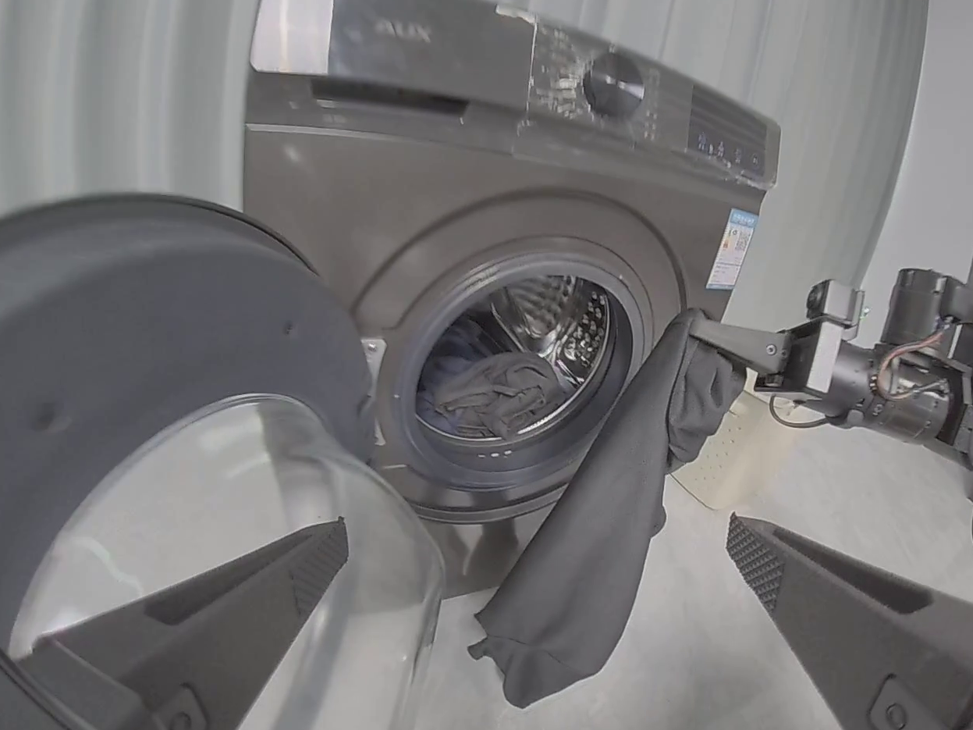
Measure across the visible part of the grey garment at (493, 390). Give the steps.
Actual size ≈ 12.8 cm
Edges: (477, 362), (517, 431)
Apparent size = √((517 - 477)² + (431 - 362)²) = 80 px
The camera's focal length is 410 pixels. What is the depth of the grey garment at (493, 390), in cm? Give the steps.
Distance = focal length · actual size / apparent size = 410 · 12.8 / 80 = 65.6 cm
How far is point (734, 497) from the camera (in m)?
0.952
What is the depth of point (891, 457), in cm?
130.2
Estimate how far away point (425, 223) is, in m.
0.337
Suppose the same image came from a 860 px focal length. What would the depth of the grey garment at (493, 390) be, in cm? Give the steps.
Distance = focal length · actual size / apparent size = 860 · 12.8 / 80 = 137.6 cm
